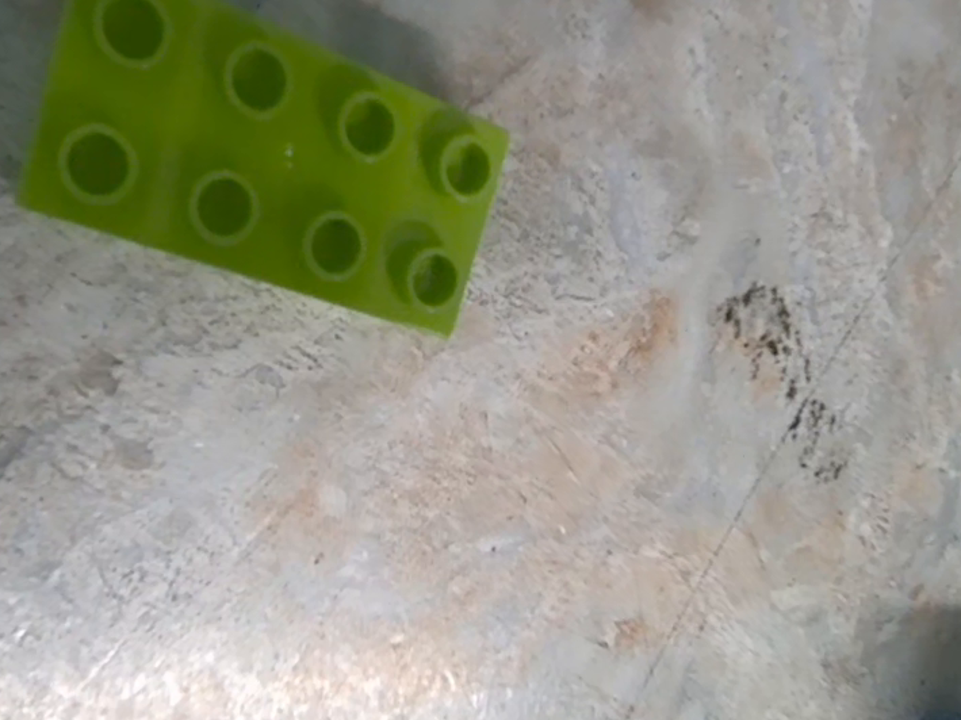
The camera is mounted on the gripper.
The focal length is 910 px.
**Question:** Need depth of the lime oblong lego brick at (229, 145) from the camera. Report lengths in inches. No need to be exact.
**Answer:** approximately 5 in

